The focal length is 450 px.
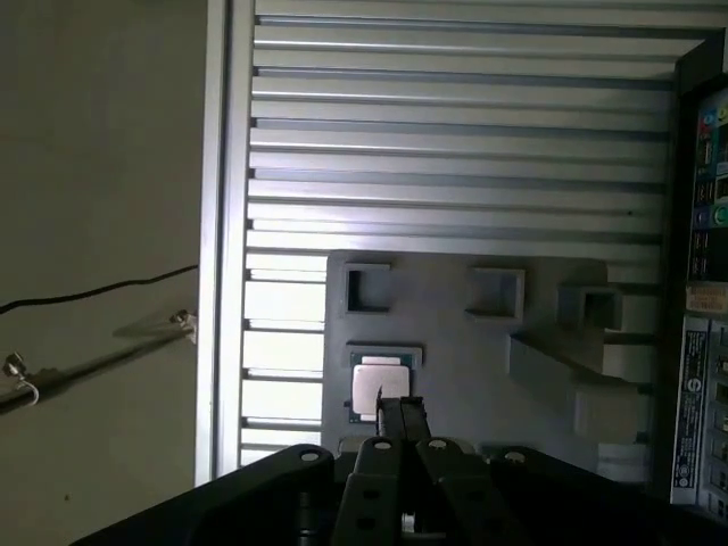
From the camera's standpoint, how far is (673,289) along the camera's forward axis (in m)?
0.335

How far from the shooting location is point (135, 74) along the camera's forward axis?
1171 mm

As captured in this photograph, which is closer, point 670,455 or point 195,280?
point 670,455

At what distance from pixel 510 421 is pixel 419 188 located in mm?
196

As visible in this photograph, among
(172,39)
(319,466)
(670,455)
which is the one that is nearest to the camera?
(319,466)

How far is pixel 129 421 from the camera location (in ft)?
3.960

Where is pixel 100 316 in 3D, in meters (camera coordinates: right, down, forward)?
(-0.708, 0.102, 1.194)

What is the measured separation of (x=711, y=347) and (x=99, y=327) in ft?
4.270

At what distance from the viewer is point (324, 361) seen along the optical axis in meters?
0.351

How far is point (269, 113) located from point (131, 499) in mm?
1271

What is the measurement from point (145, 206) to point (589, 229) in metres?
1.136

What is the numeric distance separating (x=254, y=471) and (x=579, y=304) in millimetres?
273

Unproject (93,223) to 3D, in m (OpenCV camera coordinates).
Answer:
(-0.721, -0.147, 1.184)

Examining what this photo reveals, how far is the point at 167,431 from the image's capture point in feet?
3.957

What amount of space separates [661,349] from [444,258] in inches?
7.18

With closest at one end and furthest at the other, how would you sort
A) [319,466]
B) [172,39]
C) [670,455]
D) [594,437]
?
[319,466] < [594,437] < [670,455] < [172,39]

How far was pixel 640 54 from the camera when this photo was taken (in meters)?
0.345

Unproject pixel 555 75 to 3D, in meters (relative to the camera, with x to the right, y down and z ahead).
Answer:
(0.148, -0.158, 0.347)

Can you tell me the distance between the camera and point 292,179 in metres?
0.354

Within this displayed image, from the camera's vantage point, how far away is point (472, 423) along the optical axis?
1.151ft

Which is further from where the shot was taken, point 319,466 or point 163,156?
point 163,156

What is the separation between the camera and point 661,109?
0.346 m

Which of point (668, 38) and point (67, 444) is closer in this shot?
point (668, 38)
